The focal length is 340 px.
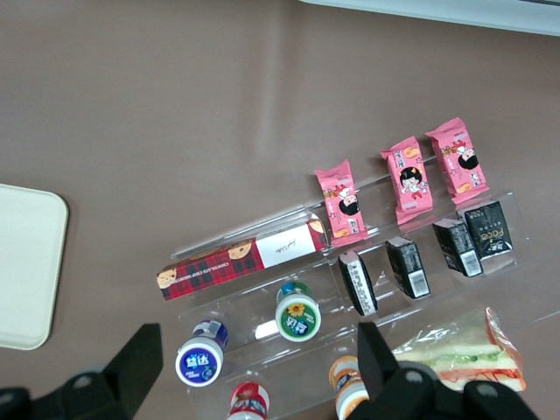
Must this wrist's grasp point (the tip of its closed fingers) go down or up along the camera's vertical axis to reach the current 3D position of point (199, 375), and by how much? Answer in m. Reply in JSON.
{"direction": "down", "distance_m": 0.145}

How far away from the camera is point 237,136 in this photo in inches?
22.07

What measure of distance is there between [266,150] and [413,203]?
0.248m

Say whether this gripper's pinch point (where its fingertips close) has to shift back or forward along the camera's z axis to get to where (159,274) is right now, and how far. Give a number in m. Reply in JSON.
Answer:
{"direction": "forward", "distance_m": 0.300}

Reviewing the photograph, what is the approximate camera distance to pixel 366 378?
12.3 cm

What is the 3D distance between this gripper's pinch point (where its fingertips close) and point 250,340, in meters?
0.419

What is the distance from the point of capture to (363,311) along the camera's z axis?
17.00 inches

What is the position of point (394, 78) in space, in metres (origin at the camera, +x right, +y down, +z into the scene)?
(0.185, -0.222, 0.562)

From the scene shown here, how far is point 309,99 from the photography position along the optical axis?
56.1cm

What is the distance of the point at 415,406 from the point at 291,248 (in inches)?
14.76

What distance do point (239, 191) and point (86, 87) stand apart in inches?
12.02

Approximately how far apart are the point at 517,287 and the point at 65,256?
77.6 centimetres

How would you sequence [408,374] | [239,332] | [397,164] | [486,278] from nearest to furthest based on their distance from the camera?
1. [408,374]
2. [397,164]
3. [239,332]
4. [486,278]

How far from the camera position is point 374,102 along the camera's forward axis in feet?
1.846

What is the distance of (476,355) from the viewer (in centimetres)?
33.9

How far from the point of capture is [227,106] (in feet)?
1.832

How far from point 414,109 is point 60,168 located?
599 millimetres

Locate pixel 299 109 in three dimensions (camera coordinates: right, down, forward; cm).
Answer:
(2.6, -16.8, 56.1)

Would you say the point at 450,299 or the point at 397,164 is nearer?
the point at 397,164

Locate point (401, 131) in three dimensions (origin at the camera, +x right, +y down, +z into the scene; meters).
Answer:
(0.197, -0.133, 0.565)

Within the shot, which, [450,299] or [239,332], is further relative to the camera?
[450,299]

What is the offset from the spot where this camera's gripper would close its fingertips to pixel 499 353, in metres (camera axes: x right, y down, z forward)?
(0.221, 0.086, 0.172)

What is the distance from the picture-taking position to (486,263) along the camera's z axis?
1.893ft

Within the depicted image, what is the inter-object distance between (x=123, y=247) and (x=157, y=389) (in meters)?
0.251

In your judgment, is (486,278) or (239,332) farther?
(486,278)

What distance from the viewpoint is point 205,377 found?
1.317 ft

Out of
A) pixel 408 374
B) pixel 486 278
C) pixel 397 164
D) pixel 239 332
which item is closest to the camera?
pixel 408 374
